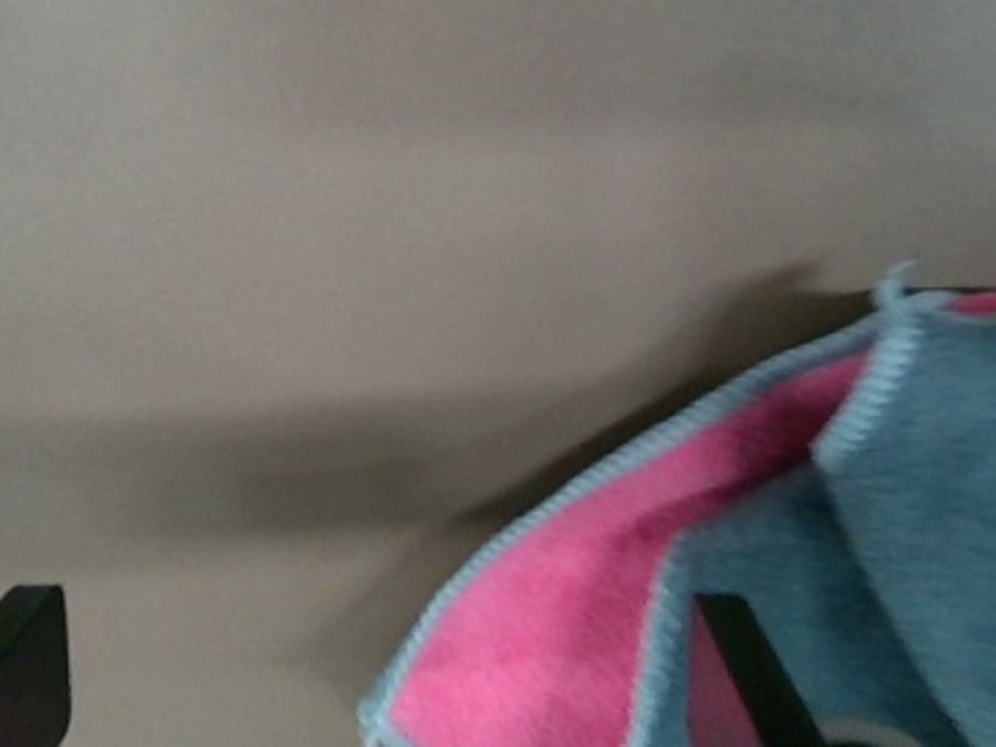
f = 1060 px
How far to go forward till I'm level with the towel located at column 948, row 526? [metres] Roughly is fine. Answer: Estimated 0.03 m.
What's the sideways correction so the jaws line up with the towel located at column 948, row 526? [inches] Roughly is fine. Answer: Something like 4 in right.
